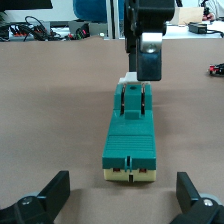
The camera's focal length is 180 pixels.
According to the wrist camera, the load switch at pixel [130, 135] sits relative to the claw's center line at 4.3 cm up.
The left/right gap between the gripper fingers and the load switch at pixel [130, 135] measures 0.7 cm to the right.
